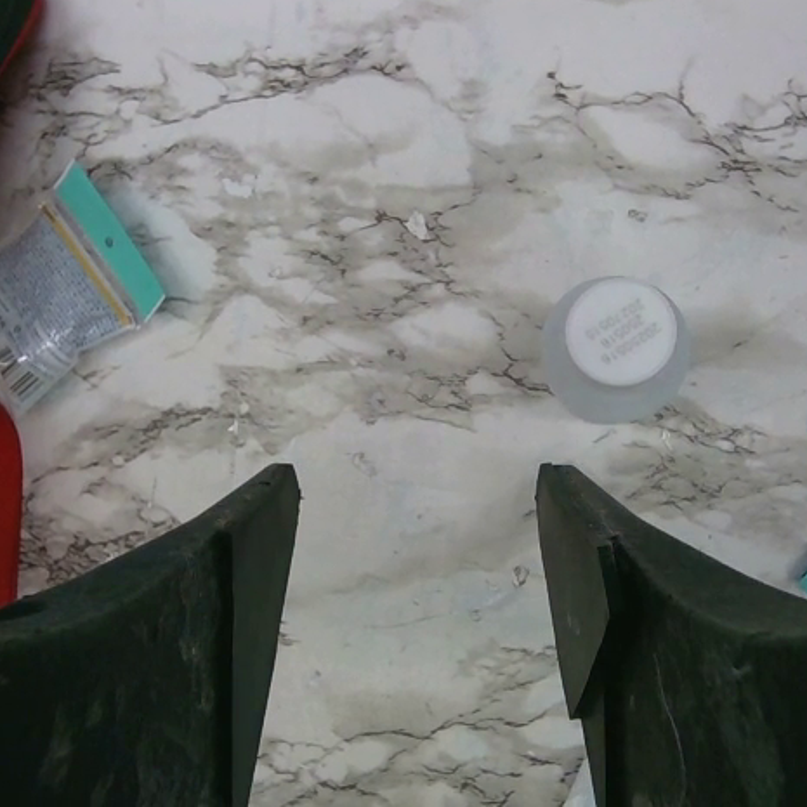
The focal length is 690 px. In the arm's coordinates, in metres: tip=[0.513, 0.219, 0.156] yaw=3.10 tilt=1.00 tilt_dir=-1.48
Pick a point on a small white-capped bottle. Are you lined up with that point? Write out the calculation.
Small white-capped bottle: pixel (615, 334)
Spot straight below the gripper: (492, 471)
Offset right in the image ≈ 0.046 m
Offset up in the image ≈ 0.036 m
Image right, in the arm's axes = (cos(yaw), sin(yaw)) = (cos(3.10), sin(3.10)) = (-0.999, 0.042)
Image up, in the arm's axes = (-sin(yaw), cos(yaw)) = (-0.042, -0.999)
Move = offset right × image right + offset up × image up = 0.046 × (-0.999, 0.042) + 0.036 × (-0.042, -0.999) = (-0.047, -0.034) m
Goal = tip + move = (0.513, 0.219) + (-0.047, -0.034) = (0.466, 0.185) m
Distance to move = √((-0.047)² + (-0.034)²) = 0.058 m
Lined up (within 0.02 m)? 0.058 ≥ 0.02, so no
